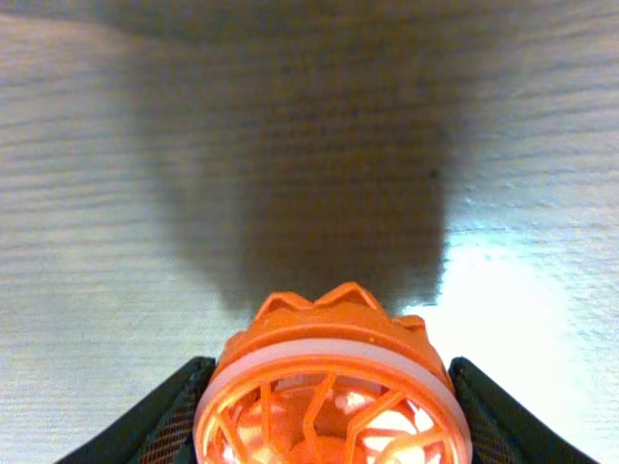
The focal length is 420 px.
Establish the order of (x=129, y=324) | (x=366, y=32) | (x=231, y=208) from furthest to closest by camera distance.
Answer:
(x=129, y=324) > (x=231, y=208) > (x=366, y=32)

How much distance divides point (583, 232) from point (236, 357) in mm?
77

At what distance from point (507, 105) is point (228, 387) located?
0.234 feet

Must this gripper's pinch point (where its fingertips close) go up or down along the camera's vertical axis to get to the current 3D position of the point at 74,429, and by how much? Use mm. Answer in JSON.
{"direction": "down", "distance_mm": 33}

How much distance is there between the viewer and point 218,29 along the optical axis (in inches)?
2.95

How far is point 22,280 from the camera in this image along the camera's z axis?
4.32 inches

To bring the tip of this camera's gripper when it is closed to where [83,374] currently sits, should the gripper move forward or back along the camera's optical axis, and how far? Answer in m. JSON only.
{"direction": "forward", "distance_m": 0.032}

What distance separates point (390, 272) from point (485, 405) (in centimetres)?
3.7

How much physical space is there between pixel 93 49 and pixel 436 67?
6.3cm

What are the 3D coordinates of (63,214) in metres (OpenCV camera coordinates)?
(-0.057, -0.004, 0.098)

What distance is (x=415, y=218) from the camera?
0.298 ft

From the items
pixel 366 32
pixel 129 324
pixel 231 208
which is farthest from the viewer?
pixel 129 324

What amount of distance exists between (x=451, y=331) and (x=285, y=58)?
7.7 cm

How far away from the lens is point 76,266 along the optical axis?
0.11m

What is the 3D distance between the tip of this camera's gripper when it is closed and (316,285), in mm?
22

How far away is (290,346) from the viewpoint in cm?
7.1

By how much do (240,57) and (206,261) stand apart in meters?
0.05

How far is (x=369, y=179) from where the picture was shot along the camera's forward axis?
0.09 m

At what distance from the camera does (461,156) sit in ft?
0.27

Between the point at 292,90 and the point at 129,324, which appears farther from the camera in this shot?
the point at 129,324

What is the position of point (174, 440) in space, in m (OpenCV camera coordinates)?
(-0.023, 0.036, 0.072)

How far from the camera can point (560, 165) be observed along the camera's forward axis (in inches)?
3.22

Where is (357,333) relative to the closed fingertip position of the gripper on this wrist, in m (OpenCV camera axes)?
(0.006, -0.016, -0.023)

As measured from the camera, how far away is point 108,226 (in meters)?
0.10

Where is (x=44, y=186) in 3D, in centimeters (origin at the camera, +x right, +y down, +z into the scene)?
(-5.9, -1.0, 9.5)

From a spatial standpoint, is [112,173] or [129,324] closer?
[112,173]
